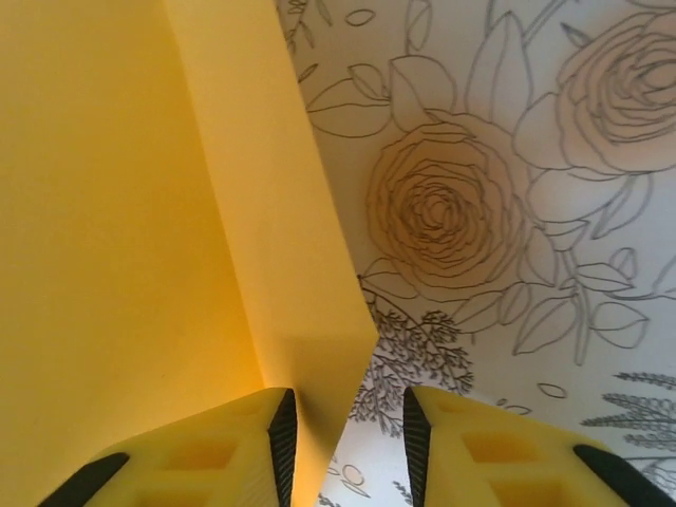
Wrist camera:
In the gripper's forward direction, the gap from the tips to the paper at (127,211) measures 3.1 centimetres.
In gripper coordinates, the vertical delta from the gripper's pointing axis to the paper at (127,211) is 3.5 centimetres up.
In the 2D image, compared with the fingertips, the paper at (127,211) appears higher.
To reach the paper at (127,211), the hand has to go left.
